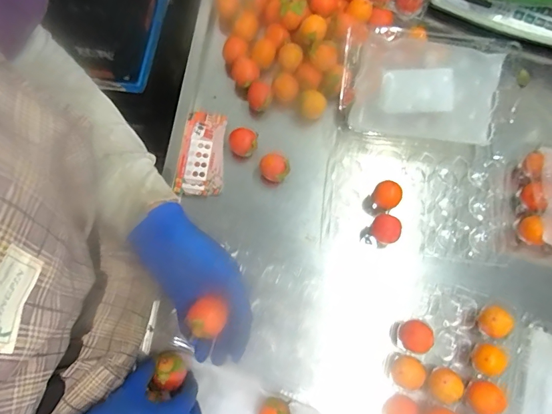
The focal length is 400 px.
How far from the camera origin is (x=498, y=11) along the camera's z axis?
61.0 cm

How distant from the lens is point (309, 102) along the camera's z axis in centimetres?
57.9

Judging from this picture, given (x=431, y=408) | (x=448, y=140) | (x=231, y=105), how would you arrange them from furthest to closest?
(x=231, y=105)
(x=448, y=140)
(x=431, y=408)

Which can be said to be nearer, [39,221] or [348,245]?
[39,221]

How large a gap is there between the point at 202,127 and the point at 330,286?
0.958 feet

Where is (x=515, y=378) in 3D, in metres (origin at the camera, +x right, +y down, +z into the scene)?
(0.288, 0.207, 0.479)

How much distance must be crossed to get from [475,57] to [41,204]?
555 millimetres

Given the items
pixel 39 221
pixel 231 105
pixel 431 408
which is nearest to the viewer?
pixel 39 221

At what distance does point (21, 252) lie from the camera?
0.222m

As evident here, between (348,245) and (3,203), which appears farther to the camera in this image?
(348,245)

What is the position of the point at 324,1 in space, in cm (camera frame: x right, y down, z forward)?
(7.0, -30.0, 57.9)

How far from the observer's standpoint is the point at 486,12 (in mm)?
614

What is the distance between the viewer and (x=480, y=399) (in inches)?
17.84

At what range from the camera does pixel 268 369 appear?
476 millimetres

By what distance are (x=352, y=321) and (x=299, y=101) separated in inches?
12.82

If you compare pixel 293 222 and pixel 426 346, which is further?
pixel 293 222

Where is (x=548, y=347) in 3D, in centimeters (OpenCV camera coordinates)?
(34.1, 17.6, 49.8)

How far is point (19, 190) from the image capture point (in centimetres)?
21.8

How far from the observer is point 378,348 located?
0.542 m

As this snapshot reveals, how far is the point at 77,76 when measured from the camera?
15.32 inches

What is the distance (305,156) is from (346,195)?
8.3 cm

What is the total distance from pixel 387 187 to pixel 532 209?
192 millimetres

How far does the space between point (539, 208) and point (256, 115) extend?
1.313ft
